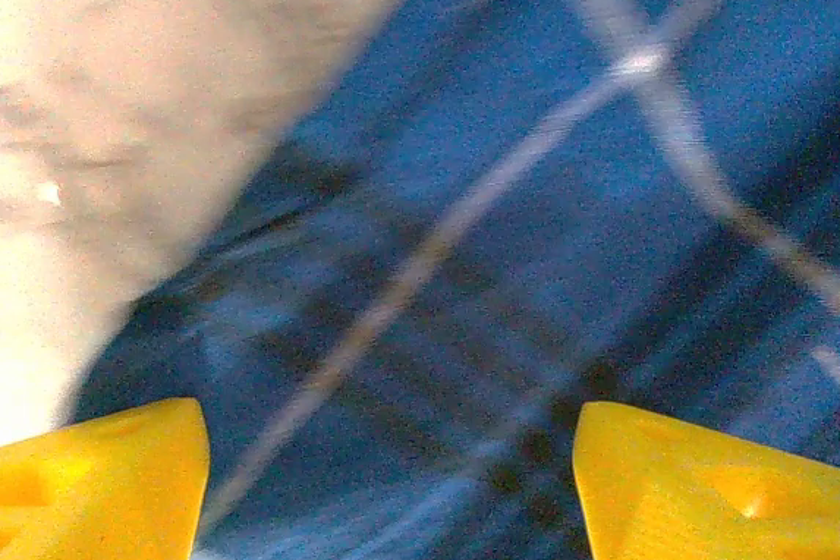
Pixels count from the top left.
Question: Side offset from my fingertips to the plaid cloth near (570, 191)? [cm] Format: JSON Count right as positive.
Answer: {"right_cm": 3.5}

Question: If the gripper moves 2 cm in the direction it points, is it still short of the plaid cloth near (570, 191), or not? Format: JSON
Answer: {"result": true}

Question: What's the image-vertical offset of the plaid cloth near (570, 191) from the gripper's line in the wrist camera? [cm] Format: JSON Count up as positive.
Answer: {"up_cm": 2.7}

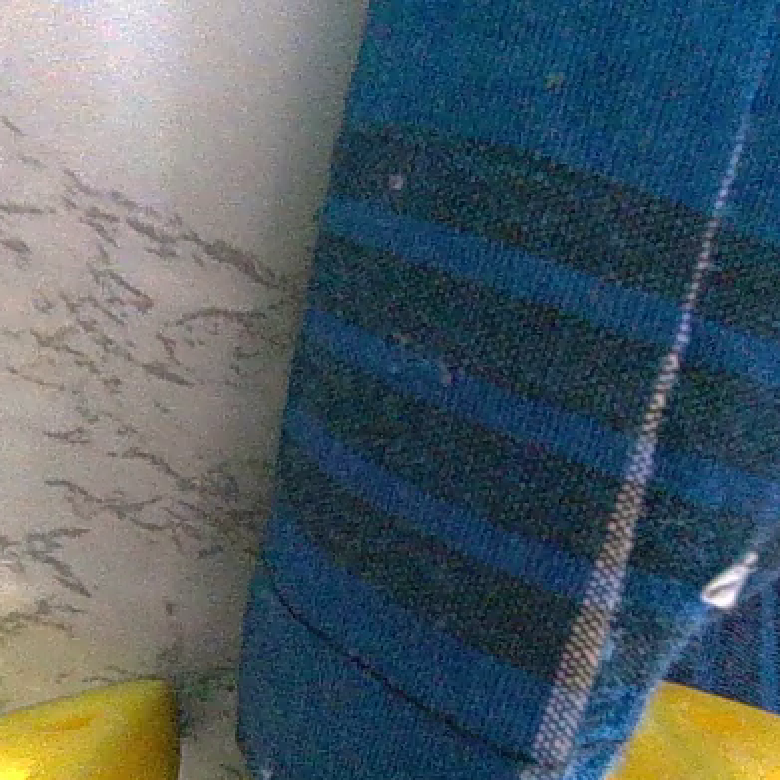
Question: Side offset from my fingertips to the plaid cloth near (659, 358)? [cm] Format: JSON Positive means right.
Answer: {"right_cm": 1.8}

Question: What's the image-vertical offset of the plaid cloth near (659, 358) from the gripper's line in the wrist camera? [cm] Format: JSON Count up as positive.
Answer: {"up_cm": 5.4}

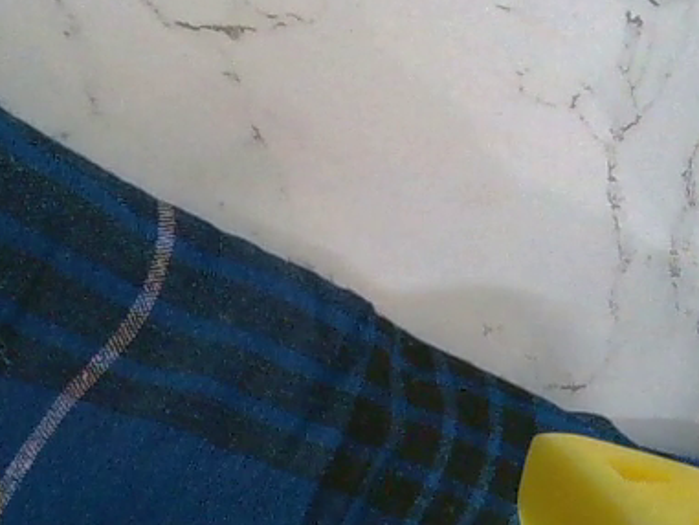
Question: What's the image-vertical offset of the plaid cloth near (259, 487) from the gripper's line in the wrist camera? [cm] Format: JSON Use signs: + is up.
Answer: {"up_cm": -1.0}

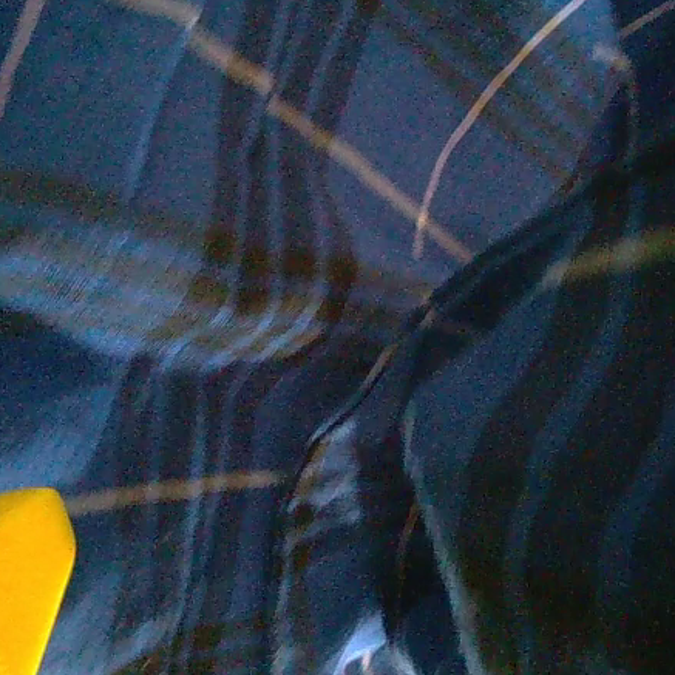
Question: What's the image-vertical offset of the plaid shirt near (206, 183) from the gripper's line in the wrist camera? [cm] Format: JSON Count up as positive.
Answer: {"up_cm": 4.1}

